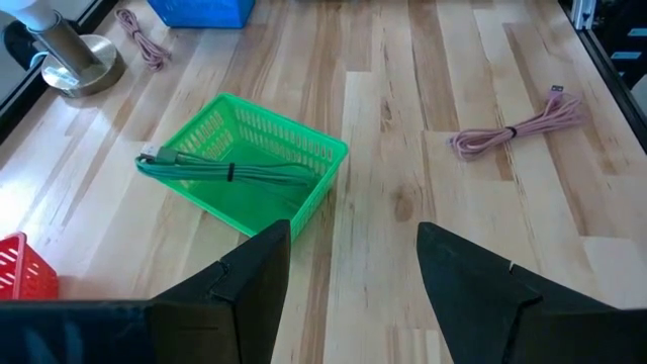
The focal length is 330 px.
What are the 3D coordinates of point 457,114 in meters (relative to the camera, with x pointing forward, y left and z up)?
(0.381, -0.154, 0.082)

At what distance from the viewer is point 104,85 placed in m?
0.440

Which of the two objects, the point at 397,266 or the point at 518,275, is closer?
the point at 518,275

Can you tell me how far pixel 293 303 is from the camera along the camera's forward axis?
0.273m

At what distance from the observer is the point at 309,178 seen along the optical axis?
0.319m

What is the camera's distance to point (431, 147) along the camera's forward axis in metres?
0.356

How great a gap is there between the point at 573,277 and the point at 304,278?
8.91 inches

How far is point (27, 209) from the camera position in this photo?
0.340m

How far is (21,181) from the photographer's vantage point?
362mm

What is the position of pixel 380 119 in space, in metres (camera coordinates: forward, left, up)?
(0.383, -0.064, 0.076)

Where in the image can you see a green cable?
(233, 173)

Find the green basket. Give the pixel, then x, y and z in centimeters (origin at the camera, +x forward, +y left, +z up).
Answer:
[265, 206], at (32.2, 5.9, -2.1)

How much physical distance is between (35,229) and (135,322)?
400 millimetres

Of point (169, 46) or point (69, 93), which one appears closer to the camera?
point (69, 93)

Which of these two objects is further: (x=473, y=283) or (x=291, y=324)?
(x=291, y=324)

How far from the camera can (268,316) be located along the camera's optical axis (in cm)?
8.1

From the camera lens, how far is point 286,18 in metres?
0.514

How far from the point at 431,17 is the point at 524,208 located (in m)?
0.335

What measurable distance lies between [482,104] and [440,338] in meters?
0.271
